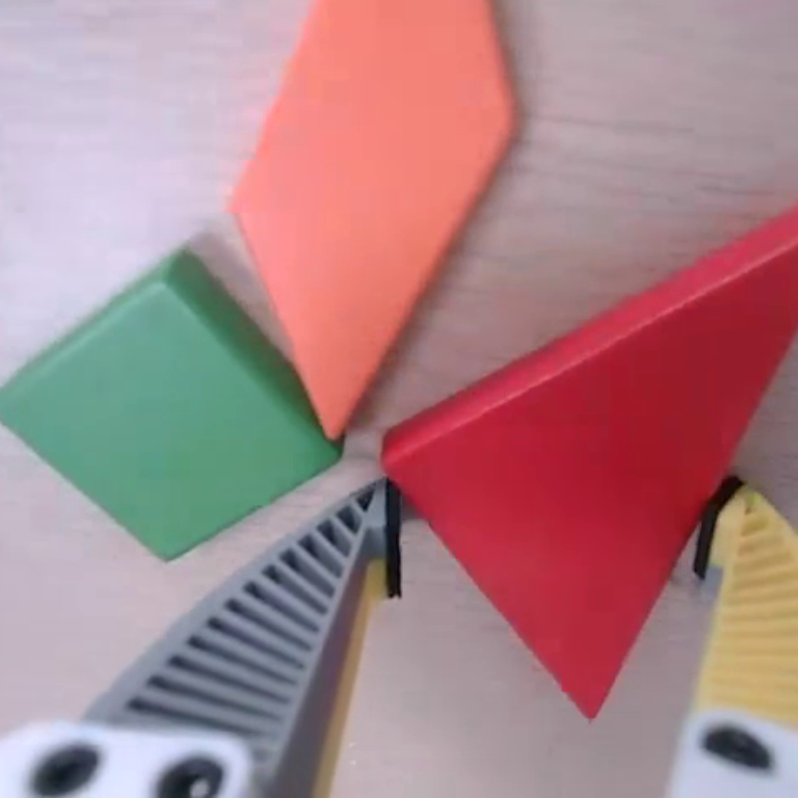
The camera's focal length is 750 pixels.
Calculate the distance from the red triangle at (605, 449) to the green square at (158, 409).
a) 1.8 centimetres
b) 6.3 centimetres
c) 3.3 centimetres
b) 6.3 centimetres
Could you tell me whether the green square would fit into a gap 8.2 centimetres wide?
a) Yes
b) No
a) Yes
Looking at this photo, what's the depth of the orange parallelogram?
a) 9.3 centimetres
b) 17.7 centimetres
a) 9.3 centimetres
Depth to the green square, please.
a) 5.0 centimetres
b) 21.0 centimetres
c) 43.0 centimetres
d) 10.3 centimetres
d) 10.3 centimetres
